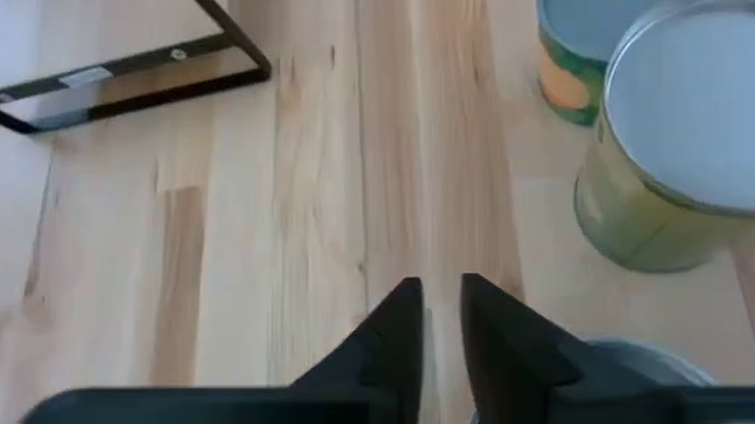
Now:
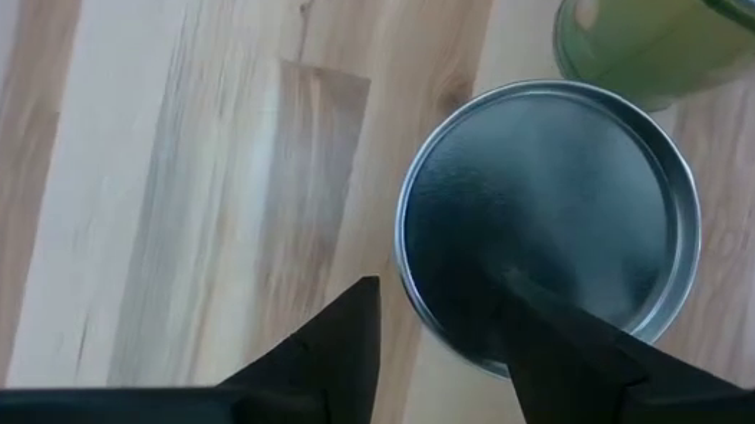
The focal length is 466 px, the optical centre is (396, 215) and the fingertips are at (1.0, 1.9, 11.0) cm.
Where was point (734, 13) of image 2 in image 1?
[707, 212]
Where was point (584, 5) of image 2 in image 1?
[589, 203]
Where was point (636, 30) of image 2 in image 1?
[641, 222]
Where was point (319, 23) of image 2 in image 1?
[375, 274]
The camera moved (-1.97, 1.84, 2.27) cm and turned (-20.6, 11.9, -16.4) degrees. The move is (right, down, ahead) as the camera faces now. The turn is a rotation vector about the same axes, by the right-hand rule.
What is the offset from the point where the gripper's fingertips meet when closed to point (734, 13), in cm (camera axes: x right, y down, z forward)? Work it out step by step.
Match in image 1: (707, 212)
Lens distortion: small
Without the rotation = (707, 212) rotated by (20.6, -11.9, 16.4) degrees = (603, 120)
Shift in x = 603 - 734 = -131 px
Pixels from centre = 603 - 396 = 207 px
Depth = (focal length * move right - pixels from centre * move ahead) / shift = (466 * (-1.97) - 207 * 2.27) / (-131) = (-918.02 - 469.89) / (-131) = -1387.91 / (-131) = 10.6 cm
Right of the camera ~ 7.8 cm
Down from the camera ~ -4.7 cm
From the fingertips = (right, down, depth) - fingertips = (7.8, -4.7, 10.6) - (1.0, 1.9, 11.0) = (6.8, -6.6, -0.4) cm
Between the fingers? no
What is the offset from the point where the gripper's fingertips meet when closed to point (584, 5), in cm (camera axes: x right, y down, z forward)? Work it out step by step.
Match in image 1: (589, 203)
Lens distortion: small
Without the rotation = (589, 203) rotated by (20.6, -11.9, 16.4) degrees = (510, 78)
Shift in x = 510 - 584 = -74 px
Pixels from centre = 510 - 396 = 114 px
Depth = (focal length * move right - pixels from centre * move ahead) / shift = (466 * (-1.97) - 114 * 2.27) / (-74) = (-918.02 - 258.78) / (-74) = -1176.8 / (-74) = 15.9 cm
Right of the camera ~ 6.5 cm
Down from the camera ~ -7.3 cm
From the fingertips = (right, down, depth) - fingertips = (6.5, -7.3, 15.9) - (1.0, 1.9, 11.0) = (5.5, -9.2, 4.9) cm
Between the fingers? no
